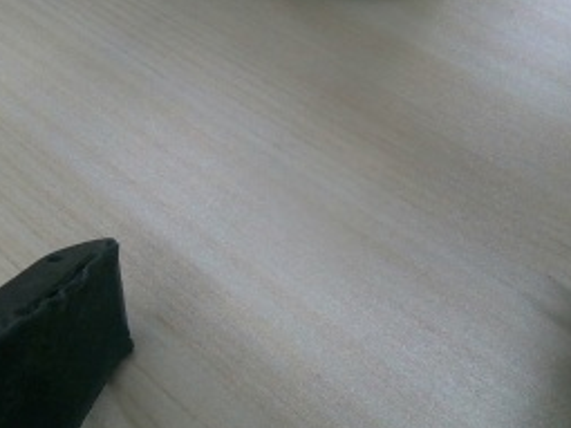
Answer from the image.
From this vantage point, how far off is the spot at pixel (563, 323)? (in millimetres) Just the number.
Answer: 96
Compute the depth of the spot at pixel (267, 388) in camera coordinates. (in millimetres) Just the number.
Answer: 94
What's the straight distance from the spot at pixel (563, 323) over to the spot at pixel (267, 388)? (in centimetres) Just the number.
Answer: 6
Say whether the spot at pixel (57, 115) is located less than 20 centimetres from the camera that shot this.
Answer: Yes
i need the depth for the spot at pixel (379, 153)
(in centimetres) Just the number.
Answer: 12
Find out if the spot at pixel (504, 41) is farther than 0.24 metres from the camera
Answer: No
